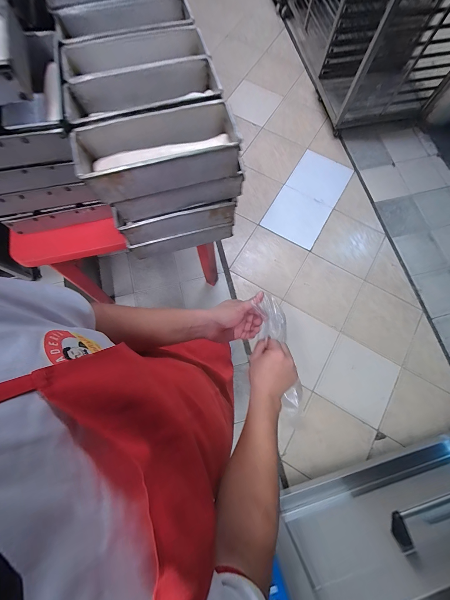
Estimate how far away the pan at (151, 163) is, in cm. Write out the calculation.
Edge pixels: (76, 171), (237, 134)
Actual size ≈ 38.6 cm
Size in pixels = √((237 − 76)² + (171 − 134)²) = 165 px
Focal length ≈ 240 px
Depth = focal length × actual size ÷ size in pixels = 240 × 38.6 ÷ 165 = 56.1 cm
